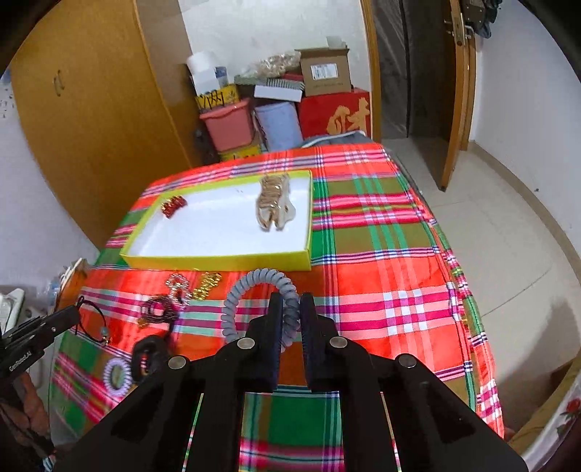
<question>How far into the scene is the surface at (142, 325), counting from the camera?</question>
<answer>Its depth is about 21.6cm.</answer>
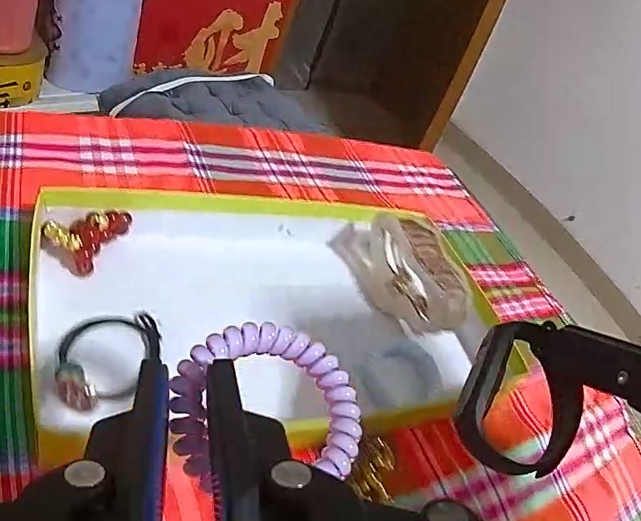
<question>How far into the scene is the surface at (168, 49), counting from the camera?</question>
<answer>Its depth is about 104.6cm.</answer>
